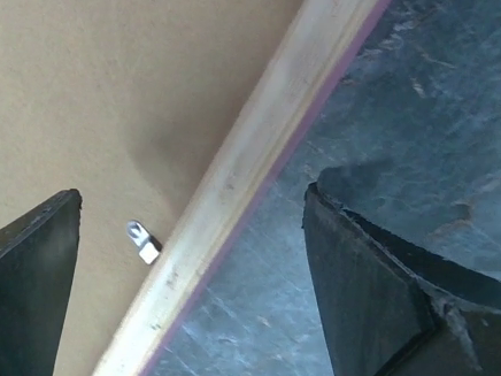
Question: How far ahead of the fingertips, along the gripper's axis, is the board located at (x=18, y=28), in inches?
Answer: 3.0 in

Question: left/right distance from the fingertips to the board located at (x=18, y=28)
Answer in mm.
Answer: Left by 68 mm

